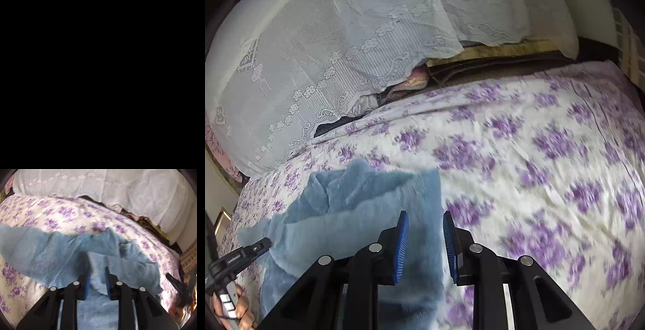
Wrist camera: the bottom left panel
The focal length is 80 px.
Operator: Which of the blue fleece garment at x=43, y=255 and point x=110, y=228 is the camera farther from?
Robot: Point x=110, y=228
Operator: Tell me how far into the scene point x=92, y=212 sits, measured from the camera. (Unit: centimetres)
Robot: 31.7 centimeters
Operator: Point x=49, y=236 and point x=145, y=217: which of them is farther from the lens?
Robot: Point x=145, y=217
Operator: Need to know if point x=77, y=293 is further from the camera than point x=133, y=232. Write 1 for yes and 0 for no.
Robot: 0
